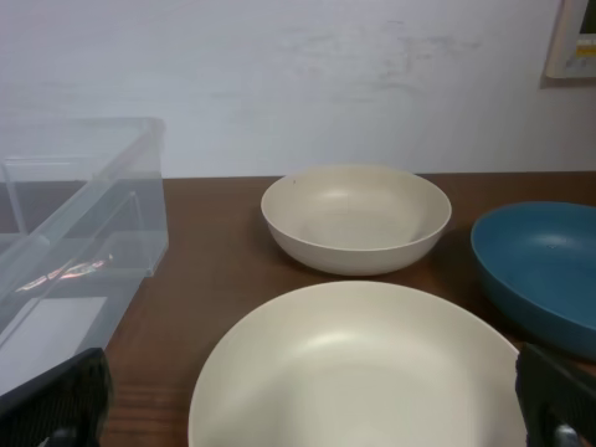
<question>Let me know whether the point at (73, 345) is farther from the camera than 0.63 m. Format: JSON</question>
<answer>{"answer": false}</answer>
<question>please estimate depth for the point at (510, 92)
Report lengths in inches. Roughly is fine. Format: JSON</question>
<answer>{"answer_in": 22}</answer>
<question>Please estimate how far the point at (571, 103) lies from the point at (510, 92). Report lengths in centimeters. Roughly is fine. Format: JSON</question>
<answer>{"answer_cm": 9}</answer>
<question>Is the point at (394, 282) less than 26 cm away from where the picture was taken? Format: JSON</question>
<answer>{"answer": false}</answer>
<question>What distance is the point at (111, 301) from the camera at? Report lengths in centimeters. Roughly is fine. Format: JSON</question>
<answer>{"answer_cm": 37}</answer>
